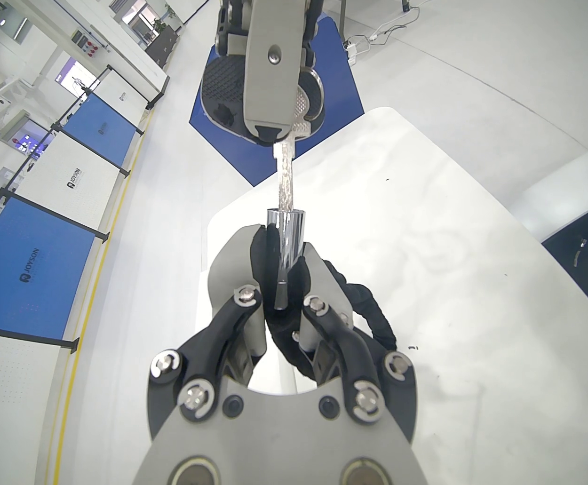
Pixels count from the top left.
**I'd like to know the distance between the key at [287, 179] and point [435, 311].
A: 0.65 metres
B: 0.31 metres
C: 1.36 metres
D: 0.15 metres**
B: 0.31 metres

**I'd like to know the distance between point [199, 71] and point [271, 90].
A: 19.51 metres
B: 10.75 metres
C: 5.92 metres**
C: 5.92 metres

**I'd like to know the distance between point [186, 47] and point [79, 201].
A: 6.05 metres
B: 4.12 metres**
A: 6.05 metres

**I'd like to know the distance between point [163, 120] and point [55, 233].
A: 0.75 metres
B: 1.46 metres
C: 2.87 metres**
C: 2.87 metres

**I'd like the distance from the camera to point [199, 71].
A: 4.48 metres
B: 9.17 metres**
A: 4.48 metres

